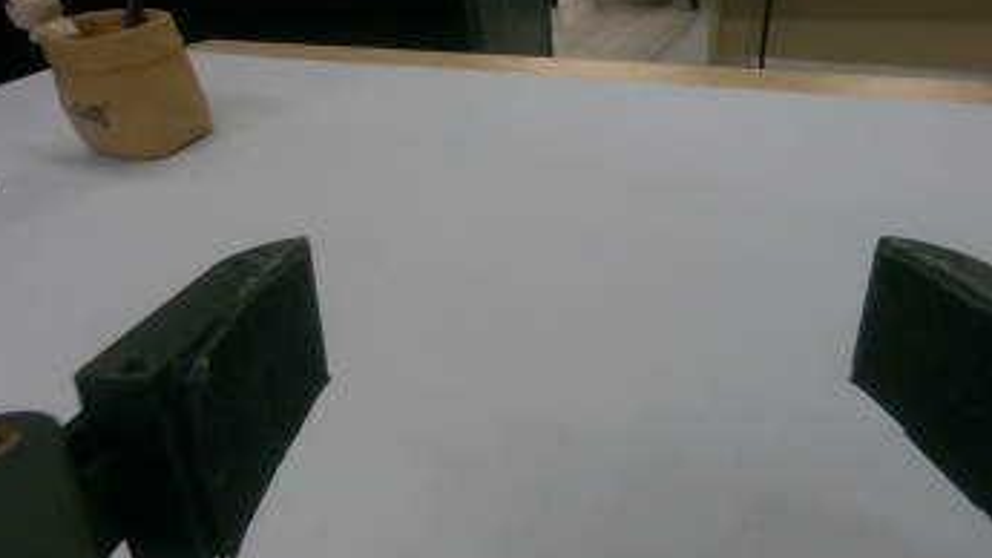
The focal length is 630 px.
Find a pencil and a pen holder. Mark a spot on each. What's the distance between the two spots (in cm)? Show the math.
Pencil: at (133, 4), depth ≈ 39.5 cm
Pen holder: at (133, 102), depth ≈ 37.8 cm
Difference in the image plane ≈ 6.9 cm
Depth difference = 39.5 - 37.8 = 1.7 cm
Distance = sqrt(difference in the image plane^2 + depth difference^2) = sqrt(6.9^2 + 1.7^2) = 7.1 cm
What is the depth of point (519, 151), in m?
0.36
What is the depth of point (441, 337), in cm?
23.9
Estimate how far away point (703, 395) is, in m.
0.20
